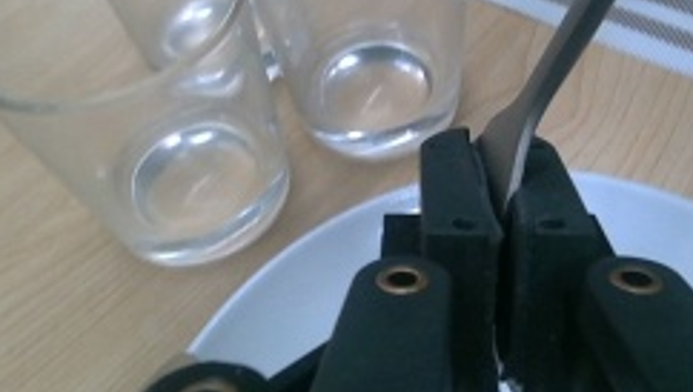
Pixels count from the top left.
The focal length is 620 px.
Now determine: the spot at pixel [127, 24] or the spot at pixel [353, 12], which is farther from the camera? the spot at pixel [127, 24]
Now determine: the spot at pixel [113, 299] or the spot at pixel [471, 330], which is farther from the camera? the spot at pixel [113, 299]
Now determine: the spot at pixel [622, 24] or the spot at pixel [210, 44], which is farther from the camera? the spot at pixel [622, 24]
